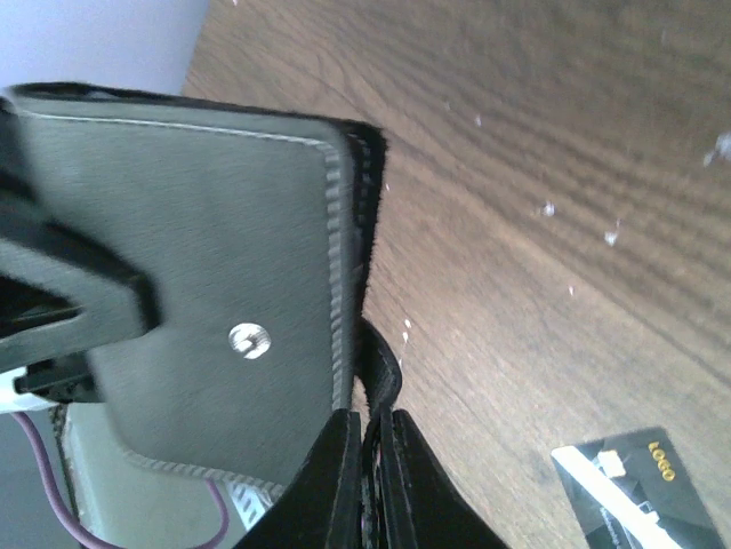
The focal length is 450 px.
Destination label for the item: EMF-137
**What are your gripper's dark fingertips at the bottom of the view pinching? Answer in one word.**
Strap

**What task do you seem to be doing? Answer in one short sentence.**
I seem to be handling a dark stitched case by its strap.

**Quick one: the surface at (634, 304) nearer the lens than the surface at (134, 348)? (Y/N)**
N

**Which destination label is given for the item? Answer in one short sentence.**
The item's destination label is EMF-137.

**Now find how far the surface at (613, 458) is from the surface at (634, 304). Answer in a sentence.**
I'd say 7 cm.

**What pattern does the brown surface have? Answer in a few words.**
Streaky wood grain

